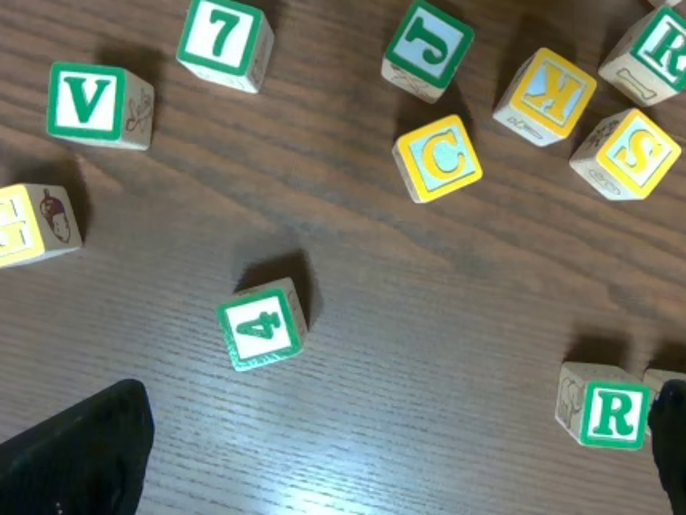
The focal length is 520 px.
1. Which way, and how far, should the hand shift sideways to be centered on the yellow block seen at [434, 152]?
0.016 metres to the right.
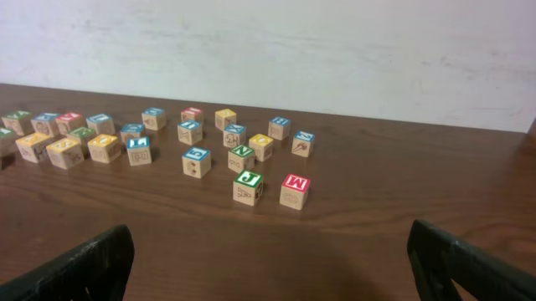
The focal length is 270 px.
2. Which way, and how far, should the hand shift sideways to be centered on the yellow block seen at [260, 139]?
0.011 metres to the left.
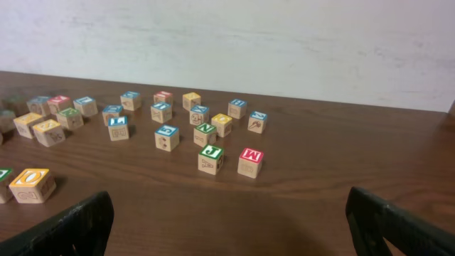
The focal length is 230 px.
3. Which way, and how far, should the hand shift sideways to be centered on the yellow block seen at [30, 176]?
0.238 metres to the left.
